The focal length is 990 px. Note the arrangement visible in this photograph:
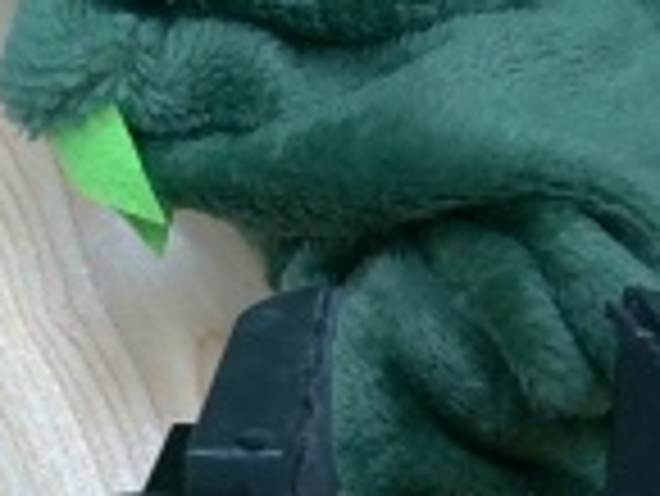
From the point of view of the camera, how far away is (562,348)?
0.11 metres

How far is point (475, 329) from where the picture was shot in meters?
0.12

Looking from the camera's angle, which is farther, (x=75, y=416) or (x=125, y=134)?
(x=75, y=416)

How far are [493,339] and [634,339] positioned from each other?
0.03 meters

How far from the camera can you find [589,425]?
4.60 inches

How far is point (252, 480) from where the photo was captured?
7.1 centimetres

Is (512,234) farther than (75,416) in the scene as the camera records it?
No

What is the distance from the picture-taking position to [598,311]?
0.11m

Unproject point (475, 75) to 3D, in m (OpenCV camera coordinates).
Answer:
(0.018, -0.021, 0.121)

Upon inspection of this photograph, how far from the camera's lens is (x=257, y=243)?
0.17 m

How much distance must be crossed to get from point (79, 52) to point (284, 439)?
0.07 metres

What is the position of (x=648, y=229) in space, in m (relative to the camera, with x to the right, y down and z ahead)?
(0.037, -0.002, 0.113)

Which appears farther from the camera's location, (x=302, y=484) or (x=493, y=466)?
(x=493, y=466)

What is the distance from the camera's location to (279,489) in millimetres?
71

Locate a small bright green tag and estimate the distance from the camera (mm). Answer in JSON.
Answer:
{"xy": [111, 170], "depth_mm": 129}

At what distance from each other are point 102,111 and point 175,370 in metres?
0.05

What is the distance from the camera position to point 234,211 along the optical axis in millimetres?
127
